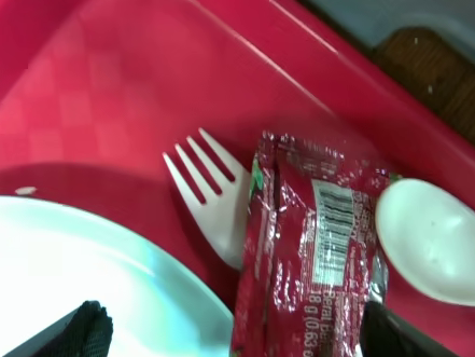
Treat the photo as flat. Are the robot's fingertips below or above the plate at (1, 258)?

Below

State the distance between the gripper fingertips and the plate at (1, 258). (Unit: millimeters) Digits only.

80

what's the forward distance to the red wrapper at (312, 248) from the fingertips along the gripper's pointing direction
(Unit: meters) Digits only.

0.012

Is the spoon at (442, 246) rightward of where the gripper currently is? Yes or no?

Yes

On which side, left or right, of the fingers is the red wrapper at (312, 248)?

right

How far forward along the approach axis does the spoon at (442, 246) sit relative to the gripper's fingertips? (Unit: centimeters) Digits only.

2.6

